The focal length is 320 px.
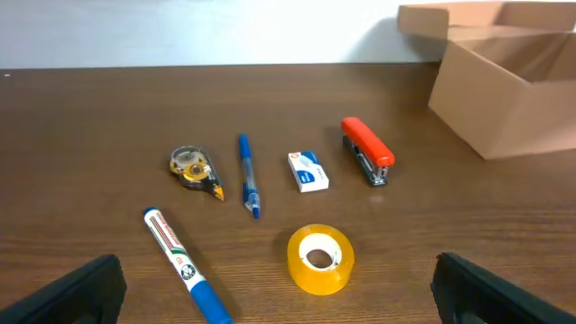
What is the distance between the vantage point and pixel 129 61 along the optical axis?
1.904ft

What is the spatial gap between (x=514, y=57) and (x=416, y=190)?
30.0 cm

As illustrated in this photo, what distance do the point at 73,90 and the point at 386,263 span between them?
53.5 cm

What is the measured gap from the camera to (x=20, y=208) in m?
0.316

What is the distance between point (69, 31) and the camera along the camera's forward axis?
0.539 metres

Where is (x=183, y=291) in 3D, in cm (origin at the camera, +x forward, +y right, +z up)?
(25.4, -8.4, -10.4)

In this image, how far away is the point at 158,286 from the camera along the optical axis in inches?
10.12

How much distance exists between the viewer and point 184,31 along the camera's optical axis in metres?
0.555

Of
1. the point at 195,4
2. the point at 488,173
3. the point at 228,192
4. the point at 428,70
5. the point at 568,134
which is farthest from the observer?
the point at 428,70

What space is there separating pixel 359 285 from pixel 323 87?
1.148 ft

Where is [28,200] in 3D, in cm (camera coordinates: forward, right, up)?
(32.6, -27.1, -4.0)

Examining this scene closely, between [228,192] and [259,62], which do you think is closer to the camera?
[228,192]

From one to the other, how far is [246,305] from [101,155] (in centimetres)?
26.9

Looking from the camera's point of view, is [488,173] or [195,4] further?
[195,4]

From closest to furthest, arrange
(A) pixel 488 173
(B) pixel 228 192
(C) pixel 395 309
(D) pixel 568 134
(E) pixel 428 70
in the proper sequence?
(C) pixel 395 309 → (B) pixel 228 192 → (A) pixel 488 173 → (D) pixel 568 134 → (E) pixel 428 70

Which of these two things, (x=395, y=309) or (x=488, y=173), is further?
(x=488, y=173)

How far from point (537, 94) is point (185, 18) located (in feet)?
1.697

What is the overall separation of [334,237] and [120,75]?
0.490 metres

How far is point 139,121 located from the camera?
44.1cm

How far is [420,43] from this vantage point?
1.960 ft

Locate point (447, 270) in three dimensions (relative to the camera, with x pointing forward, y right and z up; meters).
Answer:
(0.090, 0.045, -0.031)

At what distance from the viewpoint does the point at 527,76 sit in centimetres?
49.6

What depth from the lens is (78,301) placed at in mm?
74
